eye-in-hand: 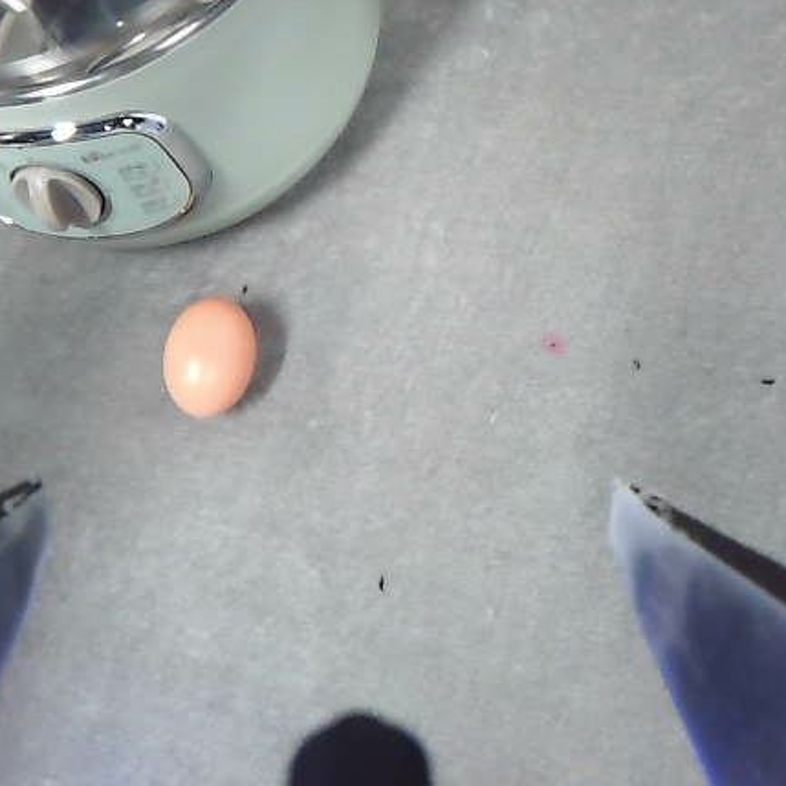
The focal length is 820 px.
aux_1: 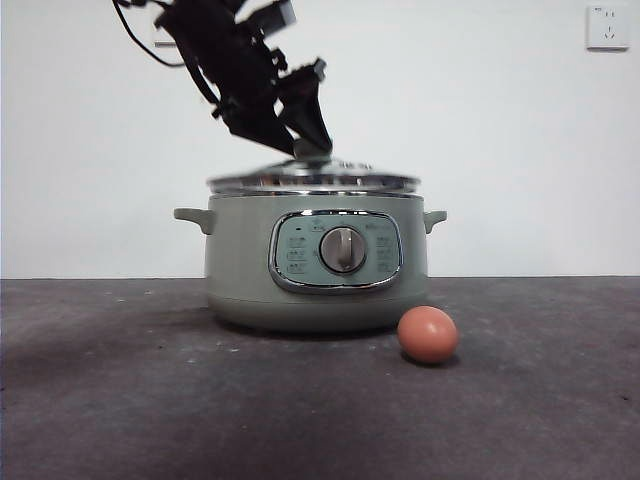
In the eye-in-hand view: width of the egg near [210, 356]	4cm
